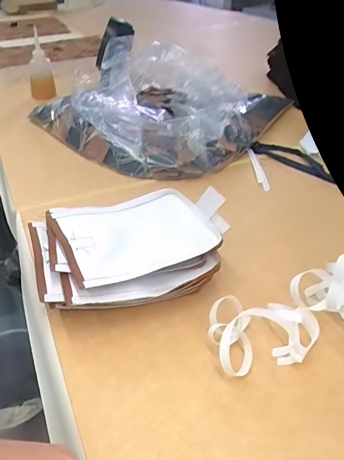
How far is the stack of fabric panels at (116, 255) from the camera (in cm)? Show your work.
Opposite edges: (34, 263), (227, 228)
Physical span ~ 23.3 cm
Apparent span = sqrt((227 - 34)**2 + (263 - 228)**2) = 196 px
Focal length ~ 390 px
Depth = focal length * physical span / apparent span = 390 * 23.3 / 196 = 46.4 cm
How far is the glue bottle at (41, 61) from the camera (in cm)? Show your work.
Opposite edges: (36, 26), (44, 100)
Physical span ~ 19.1 cm
Apparent span = sqrt((44 - 36)**2 + (100 - 26)**2) = 74 px
Depth = focal length * physical span / apparent span = 390 * 19.1 / 74 = 100.7 cm
